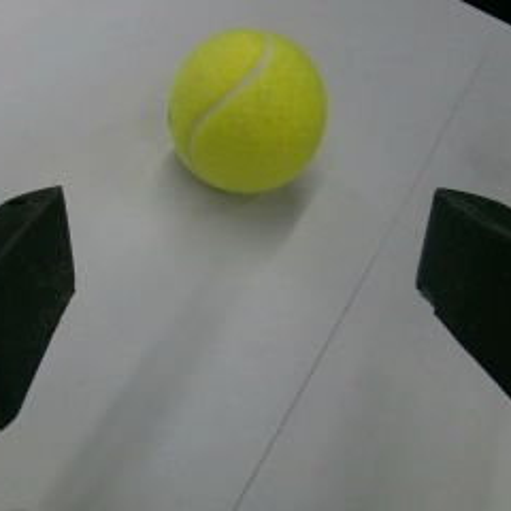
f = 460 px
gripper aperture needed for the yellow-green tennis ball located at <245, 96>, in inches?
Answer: 2.4 inches.
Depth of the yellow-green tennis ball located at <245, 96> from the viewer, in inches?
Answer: 6.7 inches.
